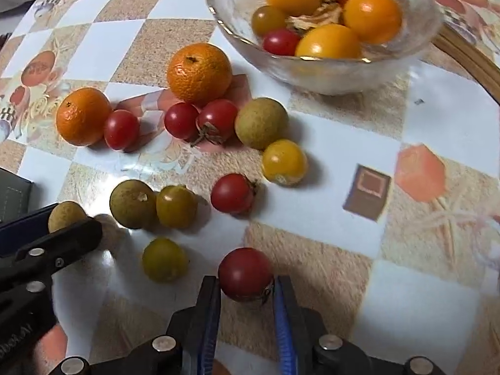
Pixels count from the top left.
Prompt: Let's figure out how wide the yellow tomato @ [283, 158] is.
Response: Approximately 2.1cm.

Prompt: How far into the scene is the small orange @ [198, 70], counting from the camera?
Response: Approximately 14.6cm.

